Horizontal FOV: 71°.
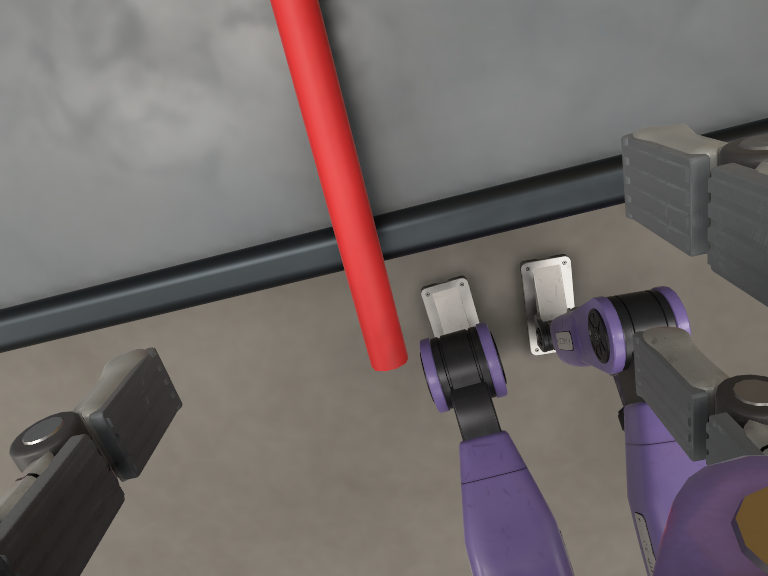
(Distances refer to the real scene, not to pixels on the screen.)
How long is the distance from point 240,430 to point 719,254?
1248 millimetres

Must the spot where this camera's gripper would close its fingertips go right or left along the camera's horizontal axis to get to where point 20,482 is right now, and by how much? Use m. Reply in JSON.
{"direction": "left", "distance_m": 0.073}

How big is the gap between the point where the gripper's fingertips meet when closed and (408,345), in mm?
1014

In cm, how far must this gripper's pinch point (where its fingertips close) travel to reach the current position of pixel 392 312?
9.3

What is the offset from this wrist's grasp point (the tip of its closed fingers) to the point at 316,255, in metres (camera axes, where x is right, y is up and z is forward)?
(-0.033, 0.026, 0.101)

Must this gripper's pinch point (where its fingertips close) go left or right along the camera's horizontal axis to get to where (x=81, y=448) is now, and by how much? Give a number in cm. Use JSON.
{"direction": "left", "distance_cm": 6.6}

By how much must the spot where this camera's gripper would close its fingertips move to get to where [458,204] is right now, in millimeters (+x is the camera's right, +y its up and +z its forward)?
(32, 48, 93)

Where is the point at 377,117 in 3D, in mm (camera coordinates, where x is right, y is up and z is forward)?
(-3, 75, 236)

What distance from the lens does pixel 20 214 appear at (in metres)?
0.254

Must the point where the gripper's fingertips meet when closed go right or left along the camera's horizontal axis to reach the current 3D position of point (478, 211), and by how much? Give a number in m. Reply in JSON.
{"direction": "right", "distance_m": 0.041}

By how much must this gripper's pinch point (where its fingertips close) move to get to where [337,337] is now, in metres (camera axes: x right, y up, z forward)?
(-0.101, -0.095, 1.004)

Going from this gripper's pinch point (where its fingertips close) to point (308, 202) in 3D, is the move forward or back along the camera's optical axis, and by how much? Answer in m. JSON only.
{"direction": "forward", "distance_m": 0.103}

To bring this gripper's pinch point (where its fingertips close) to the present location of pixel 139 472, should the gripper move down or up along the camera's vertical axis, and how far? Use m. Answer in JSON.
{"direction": "down", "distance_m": 0.034}

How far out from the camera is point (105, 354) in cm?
117.5

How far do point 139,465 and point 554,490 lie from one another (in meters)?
1.306

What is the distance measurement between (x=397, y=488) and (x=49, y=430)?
1248 millimetres

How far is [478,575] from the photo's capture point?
56.0 centimetres

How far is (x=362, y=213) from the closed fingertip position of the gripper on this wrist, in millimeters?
90

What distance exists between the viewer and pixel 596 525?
4.271ft

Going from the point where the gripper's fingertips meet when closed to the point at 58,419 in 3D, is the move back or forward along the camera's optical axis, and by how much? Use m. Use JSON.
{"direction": "back", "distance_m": 0.026}
